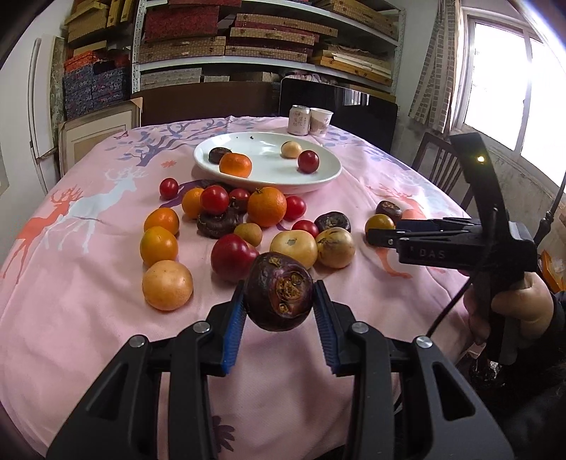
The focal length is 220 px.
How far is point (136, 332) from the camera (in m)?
0.129
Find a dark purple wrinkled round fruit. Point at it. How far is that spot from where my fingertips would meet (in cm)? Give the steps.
Where the fingertips would meet: at (279, 289), depth ≈ 13.1 cm
Dark purple wrinkled round fruit: at (279, 296), depth ≈ 10.3 cm
Ahead = object depth − fingertip depth = 10.3 − 13.1 = -2.8 cm
Right of the fingertips ≈ 0.0 cm
Down from the fingertips ≈ -0.4 cm
Distance = √(ahead² + right² + down²) = √((-2.8)² + 0.0² + (-0.4)²) = 2.8 cm
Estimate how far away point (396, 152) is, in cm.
158.2
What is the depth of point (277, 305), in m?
0.101
